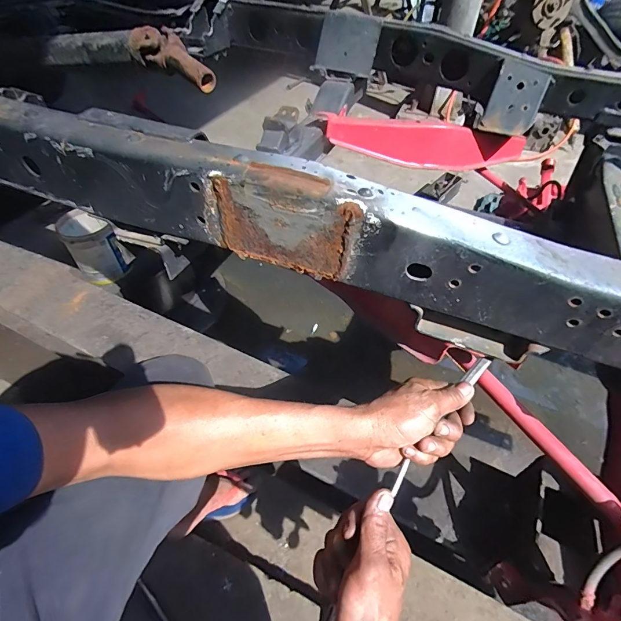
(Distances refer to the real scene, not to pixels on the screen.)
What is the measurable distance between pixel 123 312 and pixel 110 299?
5.1 centimetres

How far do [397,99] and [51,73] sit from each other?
1886 millimetres

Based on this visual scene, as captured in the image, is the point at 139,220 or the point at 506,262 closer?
the point at 506,262

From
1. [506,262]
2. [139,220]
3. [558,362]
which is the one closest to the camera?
[506,262]

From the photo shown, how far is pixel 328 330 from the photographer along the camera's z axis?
115.3cm

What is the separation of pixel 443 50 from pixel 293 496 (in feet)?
3.44

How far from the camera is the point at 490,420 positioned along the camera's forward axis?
97.0 centimetres

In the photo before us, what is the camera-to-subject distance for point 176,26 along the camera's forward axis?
965 millimetres

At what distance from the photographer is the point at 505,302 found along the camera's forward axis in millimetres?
355

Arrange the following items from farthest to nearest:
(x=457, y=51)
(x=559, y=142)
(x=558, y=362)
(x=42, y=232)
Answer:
(x=559, y=142)
(x=558, y=362)
(x=42, y=232)
(x=457, y=51)

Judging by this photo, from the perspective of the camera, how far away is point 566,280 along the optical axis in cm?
31.7

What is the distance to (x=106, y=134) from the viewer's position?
393 mm

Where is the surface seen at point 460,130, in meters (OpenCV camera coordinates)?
(0.334, -0.401, 0.820)

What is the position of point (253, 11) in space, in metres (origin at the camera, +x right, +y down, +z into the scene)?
(-0.149, -0.780, 0.960)

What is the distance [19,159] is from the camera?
43.8cm

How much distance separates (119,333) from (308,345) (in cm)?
58.8

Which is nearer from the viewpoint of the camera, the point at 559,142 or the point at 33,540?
the point at 33,540

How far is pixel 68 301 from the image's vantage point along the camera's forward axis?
0.73 m

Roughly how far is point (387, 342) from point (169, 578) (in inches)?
29.93

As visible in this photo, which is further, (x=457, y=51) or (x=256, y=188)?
(x=457, y=51)

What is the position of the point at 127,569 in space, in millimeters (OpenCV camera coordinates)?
(-183, 259, 368)

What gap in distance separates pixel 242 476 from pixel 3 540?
22.30 inches

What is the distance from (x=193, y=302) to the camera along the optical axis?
3.816ft
